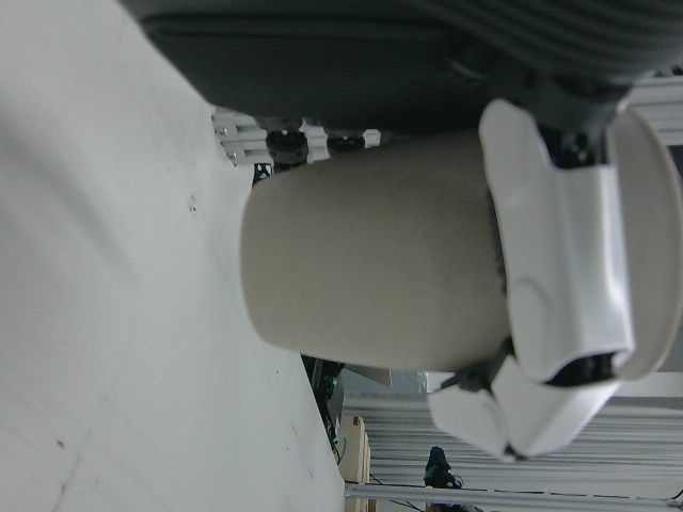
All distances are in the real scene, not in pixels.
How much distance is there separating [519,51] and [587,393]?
54mm

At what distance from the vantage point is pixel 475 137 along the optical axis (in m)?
0.11

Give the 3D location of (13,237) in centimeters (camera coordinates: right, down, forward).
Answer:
(-18.7, -0.9, 27.9)

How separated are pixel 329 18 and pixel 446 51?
0.02 meters

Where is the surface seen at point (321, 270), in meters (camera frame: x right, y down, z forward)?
(-0.005, 0.004, 0.116)

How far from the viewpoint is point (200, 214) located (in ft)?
1.69

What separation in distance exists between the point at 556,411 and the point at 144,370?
391 millimetres

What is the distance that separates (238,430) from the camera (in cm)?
61.8

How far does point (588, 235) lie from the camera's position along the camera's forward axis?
2.88 inches

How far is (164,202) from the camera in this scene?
0.44 m

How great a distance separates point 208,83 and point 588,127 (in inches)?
2.56

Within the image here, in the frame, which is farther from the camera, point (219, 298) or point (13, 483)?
point (219, 298)

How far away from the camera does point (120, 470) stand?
0.38 metres

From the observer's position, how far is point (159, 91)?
0.44m

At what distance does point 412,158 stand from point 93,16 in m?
0.34

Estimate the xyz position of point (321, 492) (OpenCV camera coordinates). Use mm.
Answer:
(-49, 544, 1124)

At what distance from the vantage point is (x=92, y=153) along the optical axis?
0.35 m

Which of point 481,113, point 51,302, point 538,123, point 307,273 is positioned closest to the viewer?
point 538,123

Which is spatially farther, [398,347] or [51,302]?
[51,302]

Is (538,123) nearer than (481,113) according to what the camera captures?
Yes

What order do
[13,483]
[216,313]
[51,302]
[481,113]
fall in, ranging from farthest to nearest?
[216,313], [51,302], [13,483], [481,113]

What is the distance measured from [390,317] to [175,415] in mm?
413

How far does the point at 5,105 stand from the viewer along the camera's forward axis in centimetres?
27.4
